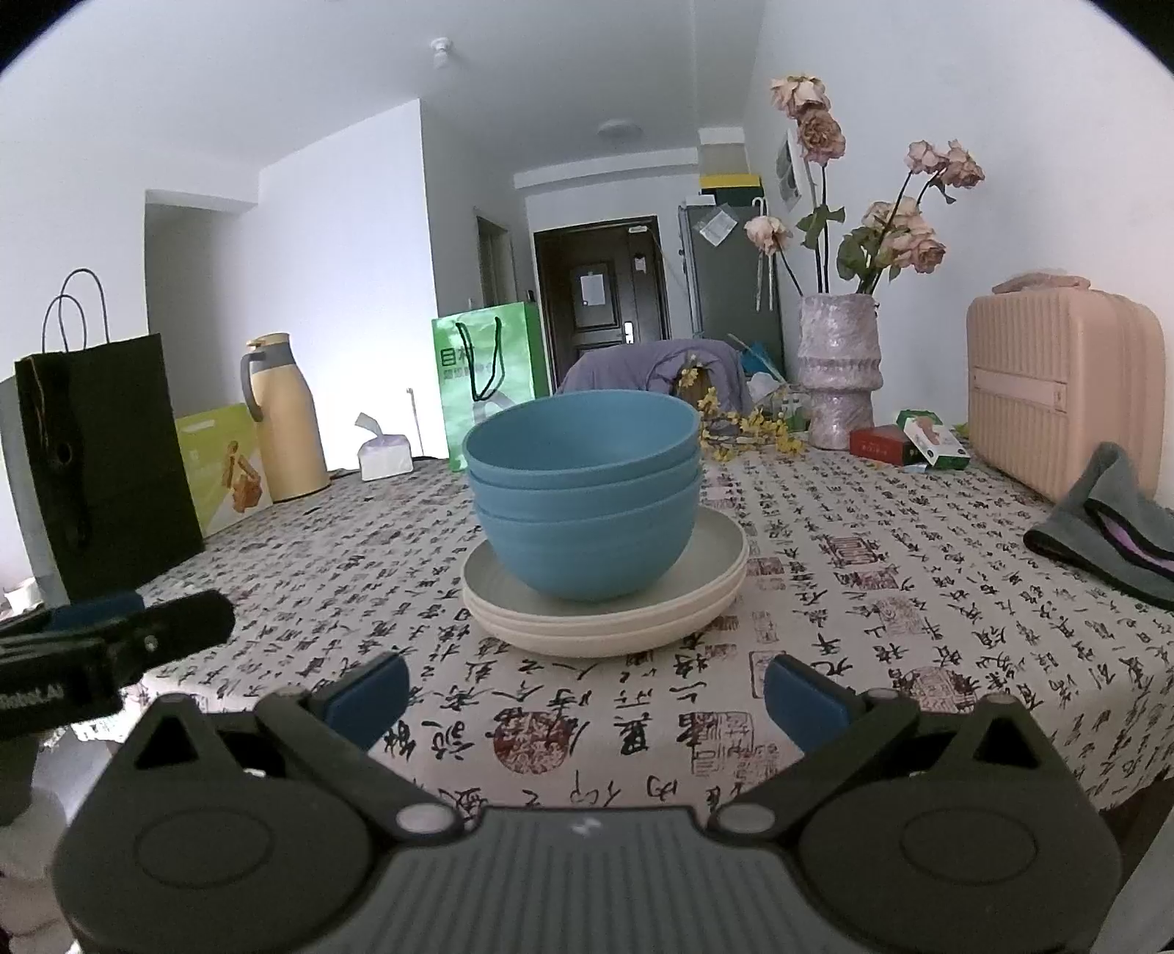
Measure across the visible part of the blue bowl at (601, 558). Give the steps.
Real size ≈ 12.0 cm
Edges: (500, 560), (691, 533)
Size in the image = √((691 − 500)² + (560 − 533)²) = 193 px
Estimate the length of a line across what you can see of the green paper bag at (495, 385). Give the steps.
Real size ≈ 19.2 cm
Edges: (441, 393), (547, 378)
Size in the image = √((547 − 441)² + (393 − 378)²) = 107 px
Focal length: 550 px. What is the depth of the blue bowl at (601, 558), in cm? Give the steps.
Depth = focal length × real size / size in the image = 550 × 12.0 / 193 = 34.2 cm
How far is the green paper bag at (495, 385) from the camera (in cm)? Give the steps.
Depth = focal length × real size / size in the image = 550 × 19.2 / 107 = 98.7 cm
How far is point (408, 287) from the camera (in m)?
3.035
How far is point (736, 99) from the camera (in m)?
2.819
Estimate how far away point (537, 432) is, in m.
0.412
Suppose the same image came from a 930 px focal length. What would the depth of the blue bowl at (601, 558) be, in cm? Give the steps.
Depth = focal length × real size / size in the image = 930 × 12.0 / 193 = 57.8 cm
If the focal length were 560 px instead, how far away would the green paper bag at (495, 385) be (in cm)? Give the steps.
Depth = focal length × real size / size in the image = 560 × 19.2 / 107 = 100.5 cm
